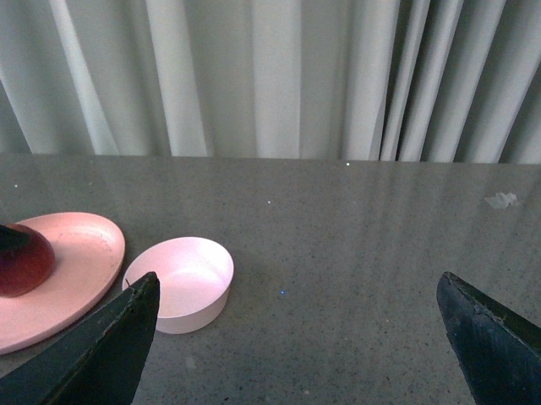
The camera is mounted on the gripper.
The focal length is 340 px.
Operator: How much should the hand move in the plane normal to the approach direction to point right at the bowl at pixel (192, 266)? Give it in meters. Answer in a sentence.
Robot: Shift 0.110 m to the left and 0.214 m down.
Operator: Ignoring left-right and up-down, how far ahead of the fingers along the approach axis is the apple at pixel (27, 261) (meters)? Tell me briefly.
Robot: Around 0.228 m forward.
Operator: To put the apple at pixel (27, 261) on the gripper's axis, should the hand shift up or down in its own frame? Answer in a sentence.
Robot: Move down.
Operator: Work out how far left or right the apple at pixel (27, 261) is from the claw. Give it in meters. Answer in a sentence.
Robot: It comes to 0.293 m to the left.
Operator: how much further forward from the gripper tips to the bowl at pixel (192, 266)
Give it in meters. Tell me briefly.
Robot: 0.260 m from the fingertips.
